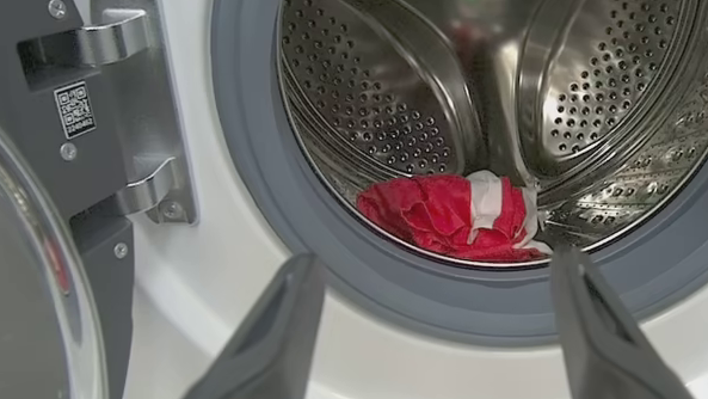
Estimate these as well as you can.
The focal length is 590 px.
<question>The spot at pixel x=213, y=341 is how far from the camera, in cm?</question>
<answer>36.3</answer>
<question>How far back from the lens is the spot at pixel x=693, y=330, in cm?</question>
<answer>34.7</answer>
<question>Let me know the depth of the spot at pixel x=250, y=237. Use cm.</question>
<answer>34.0</answer>
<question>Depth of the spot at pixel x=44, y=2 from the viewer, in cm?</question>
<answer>24.3</answer>
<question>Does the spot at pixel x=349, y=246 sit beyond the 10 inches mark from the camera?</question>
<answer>yes</answer>
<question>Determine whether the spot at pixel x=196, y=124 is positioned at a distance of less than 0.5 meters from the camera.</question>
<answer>yes</answer>
